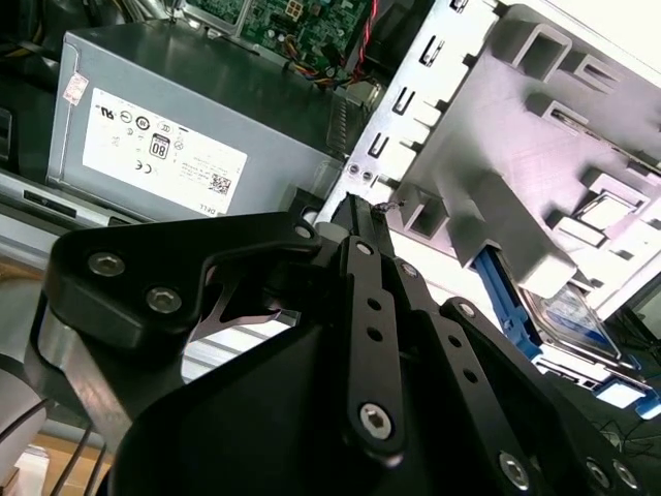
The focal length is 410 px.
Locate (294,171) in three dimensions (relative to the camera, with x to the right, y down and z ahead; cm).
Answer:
(-1.7, -3.8, 20.8)

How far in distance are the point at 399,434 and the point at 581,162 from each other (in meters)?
0.375

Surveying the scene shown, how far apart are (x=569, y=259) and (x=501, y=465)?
0.742 ft

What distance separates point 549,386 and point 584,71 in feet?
0.949

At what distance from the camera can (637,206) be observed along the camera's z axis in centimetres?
36.2

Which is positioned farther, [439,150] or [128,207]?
[439,150]

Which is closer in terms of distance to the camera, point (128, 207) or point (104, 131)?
point (104, 131)

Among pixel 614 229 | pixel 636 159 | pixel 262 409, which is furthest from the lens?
pixel 614 229

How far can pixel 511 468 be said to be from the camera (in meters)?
0.064

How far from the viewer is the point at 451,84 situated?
1.085 ft

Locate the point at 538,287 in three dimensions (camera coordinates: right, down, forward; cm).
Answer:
(13.3, 2.7, 25.8)

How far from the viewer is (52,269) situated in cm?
7.1

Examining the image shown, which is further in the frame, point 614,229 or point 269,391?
point 614,229

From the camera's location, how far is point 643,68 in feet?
1.032

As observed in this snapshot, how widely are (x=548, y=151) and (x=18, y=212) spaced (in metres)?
0.387

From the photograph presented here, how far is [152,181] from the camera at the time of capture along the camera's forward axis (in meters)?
0.214

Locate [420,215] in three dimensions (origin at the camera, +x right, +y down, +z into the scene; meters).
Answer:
(0.084, -0.028, 0.375)

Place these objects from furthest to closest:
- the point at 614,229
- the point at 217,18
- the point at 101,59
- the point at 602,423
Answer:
the point at 602,423, the point at 614,229, the point at 217,18, the point at 101,59

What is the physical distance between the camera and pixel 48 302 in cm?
7.4

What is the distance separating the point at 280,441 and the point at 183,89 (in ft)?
0.574

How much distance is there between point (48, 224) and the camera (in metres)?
0.218

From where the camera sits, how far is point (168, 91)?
190mm

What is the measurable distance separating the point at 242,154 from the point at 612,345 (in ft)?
1.008
